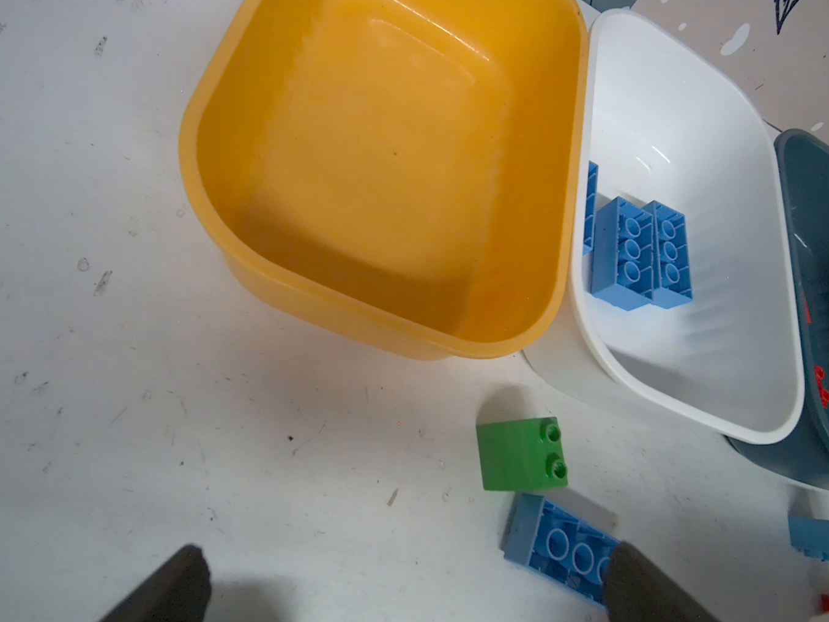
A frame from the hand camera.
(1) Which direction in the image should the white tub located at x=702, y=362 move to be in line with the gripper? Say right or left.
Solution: left
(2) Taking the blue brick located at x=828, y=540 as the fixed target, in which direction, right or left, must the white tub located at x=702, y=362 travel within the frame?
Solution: right
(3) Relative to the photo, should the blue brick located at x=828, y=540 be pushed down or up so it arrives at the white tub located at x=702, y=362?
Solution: up
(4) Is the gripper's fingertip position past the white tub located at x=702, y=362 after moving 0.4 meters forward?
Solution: yes
